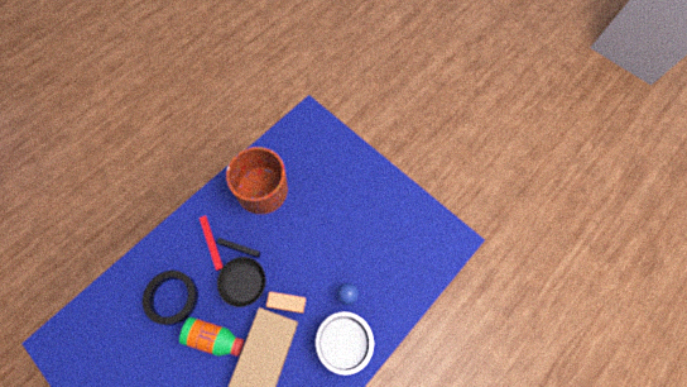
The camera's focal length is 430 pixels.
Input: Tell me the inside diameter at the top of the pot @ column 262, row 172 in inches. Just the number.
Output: 4.3
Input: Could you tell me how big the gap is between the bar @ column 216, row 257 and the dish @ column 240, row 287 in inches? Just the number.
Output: 0.4
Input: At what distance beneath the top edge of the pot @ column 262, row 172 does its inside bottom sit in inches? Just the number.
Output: 3.6
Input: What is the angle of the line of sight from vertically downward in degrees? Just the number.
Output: 20
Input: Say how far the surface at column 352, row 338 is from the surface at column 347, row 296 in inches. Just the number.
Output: 3.3
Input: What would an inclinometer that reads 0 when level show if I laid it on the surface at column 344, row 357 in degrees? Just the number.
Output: 0
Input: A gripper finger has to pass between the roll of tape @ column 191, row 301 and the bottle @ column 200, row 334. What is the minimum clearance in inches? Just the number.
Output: 0.4
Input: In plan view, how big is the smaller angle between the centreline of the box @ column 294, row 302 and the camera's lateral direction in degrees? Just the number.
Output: 8
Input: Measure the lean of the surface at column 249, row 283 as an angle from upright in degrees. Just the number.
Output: 90
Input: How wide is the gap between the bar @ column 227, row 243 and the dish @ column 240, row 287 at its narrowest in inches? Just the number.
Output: 0.3
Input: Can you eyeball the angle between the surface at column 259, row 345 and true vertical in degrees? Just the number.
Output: 90
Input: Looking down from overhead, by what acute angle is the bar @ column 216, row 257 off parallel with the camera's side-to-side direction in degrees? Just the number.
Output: 66
